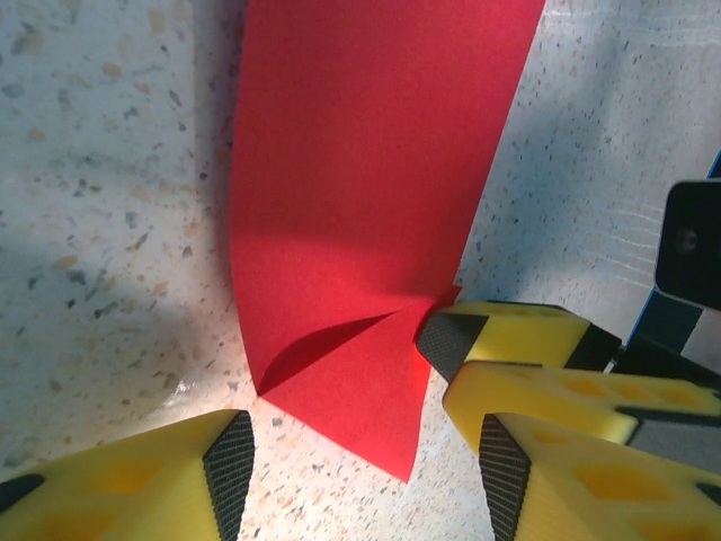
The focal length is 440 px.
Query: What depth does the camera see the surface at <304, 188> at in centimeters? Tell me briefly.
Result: I'd say 9.8 centimeters.
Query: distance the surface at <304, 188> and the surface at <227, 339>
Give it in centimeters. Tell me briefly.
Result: My estimate is 3.9 centimeters.
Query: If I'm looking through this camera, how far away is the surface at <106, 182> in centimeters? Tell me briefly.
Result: Looks like 7.1 centimeters.
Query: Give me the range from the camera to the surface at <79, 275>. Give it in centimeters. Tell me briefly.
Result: The camera is 7.3 centimeters from the surface at <79, 275>.
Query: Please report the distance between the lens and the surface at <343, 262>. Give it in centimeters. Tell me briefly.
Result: 11.5 centimeters or so.
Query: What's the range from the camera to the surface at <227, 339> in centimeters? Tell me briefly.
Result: It's about 10.0 centimeters away.
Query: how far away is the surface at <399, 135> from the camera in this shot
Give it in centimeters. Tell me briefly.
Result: Around 11.3 centimeters.
